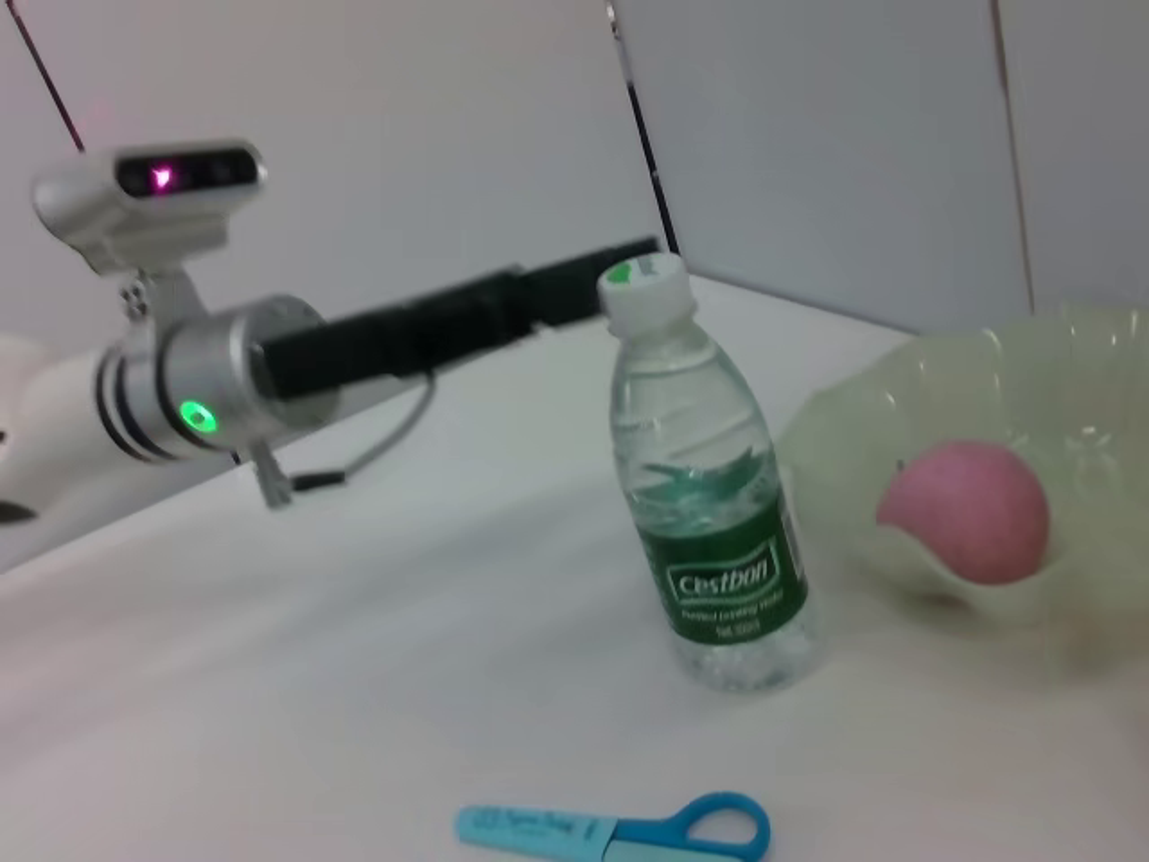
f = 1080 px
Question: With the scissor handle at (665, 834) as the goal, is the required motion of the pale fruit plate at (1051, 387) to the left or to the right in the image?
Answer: left

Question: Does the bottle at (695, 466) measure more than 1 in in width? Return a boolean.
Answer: true

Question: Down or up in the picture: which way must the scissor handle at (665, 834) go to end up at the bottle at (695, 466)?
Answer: up

